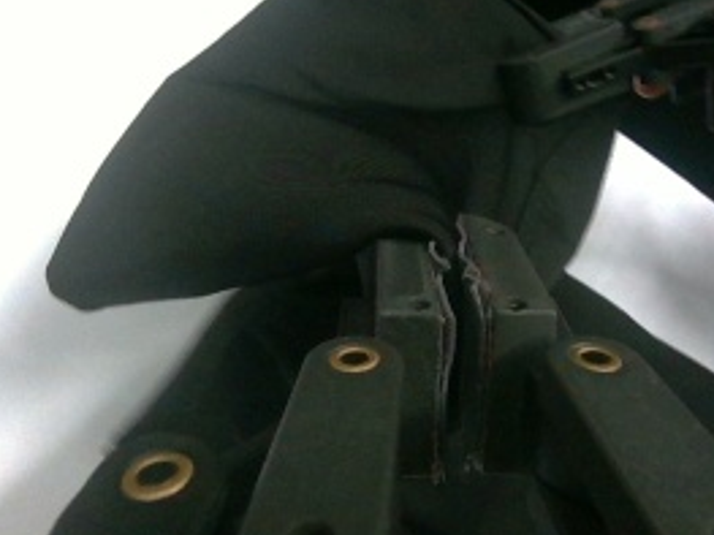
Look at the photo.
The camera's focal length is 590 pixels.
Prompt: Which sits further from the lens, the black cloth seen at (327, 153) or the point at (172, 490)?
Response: The black cloth seen at (327, 153)

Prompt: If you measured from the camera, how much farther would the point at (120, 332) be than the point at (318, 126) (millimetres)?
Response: 54mm

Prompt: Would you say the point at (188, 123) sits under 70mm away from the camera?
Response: No

